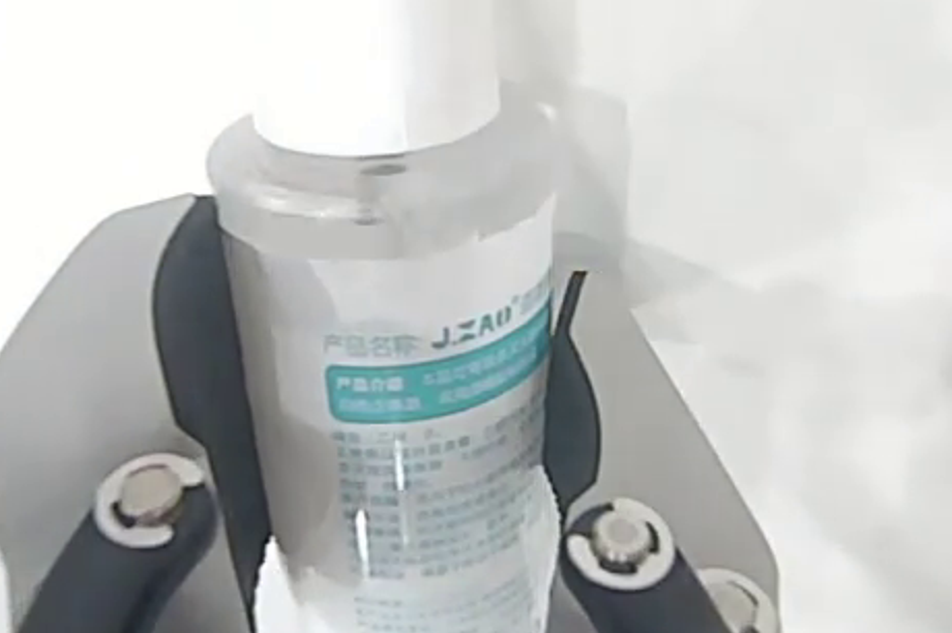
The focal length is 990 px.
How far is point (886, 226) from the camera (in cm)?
11.4
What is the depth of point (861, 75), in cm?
10.7
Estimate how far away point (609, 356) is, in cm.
11.6
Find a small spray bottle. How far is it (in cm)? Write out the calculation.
Location: (385, 203)
Edge pixels: (216, 198), (551, 196)
Apparent size = √((551 - 216)² + (198 - 196)²) = 335 px
Physical size ≈ 3.6 cm
Distance = focal length × physical size / apparent size = 990 × 3.6 / 335 = 10.6 cm
